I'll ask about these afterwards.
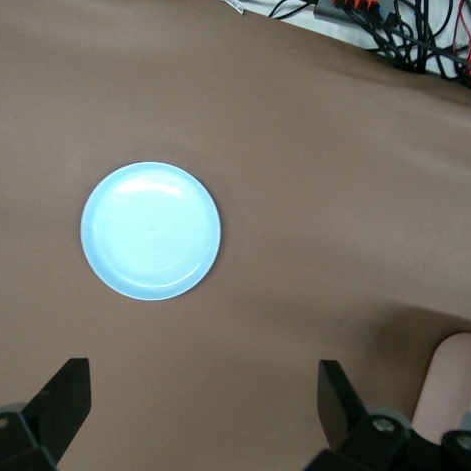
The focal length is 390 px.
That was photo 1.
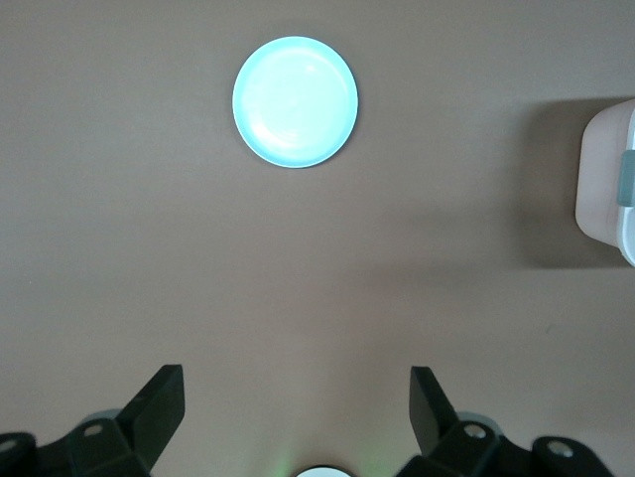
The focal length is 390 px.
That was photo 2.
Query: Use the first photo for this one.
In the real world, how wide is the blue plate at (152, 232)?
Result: 18.7 cm
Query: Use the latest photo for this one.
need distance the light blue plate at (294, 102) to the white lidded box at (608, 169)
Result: 43.5 cm
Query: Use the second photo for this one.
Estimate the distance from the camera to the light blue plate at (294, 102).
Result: 57.3 cm
